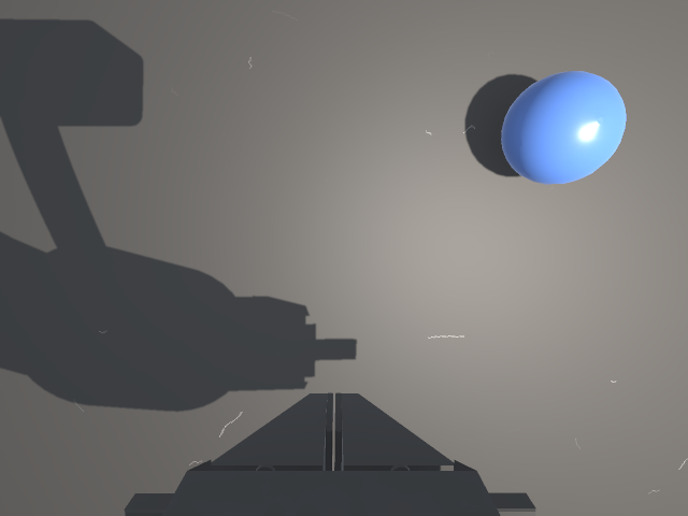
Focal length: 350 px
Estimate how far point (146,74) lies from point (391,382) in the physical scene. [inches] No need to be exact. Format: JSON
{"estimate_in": 7}

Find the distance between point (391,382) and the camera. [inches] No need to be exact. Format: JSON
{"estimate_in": 7}

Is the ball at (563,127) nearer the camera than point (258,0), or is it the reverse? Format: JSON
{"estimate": "ball at (563,127)"}

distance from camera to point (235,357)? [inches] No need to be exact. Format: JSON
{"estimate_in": 7}

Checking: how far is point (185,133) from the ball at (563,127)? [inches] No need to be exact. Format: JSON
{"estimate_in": 6}

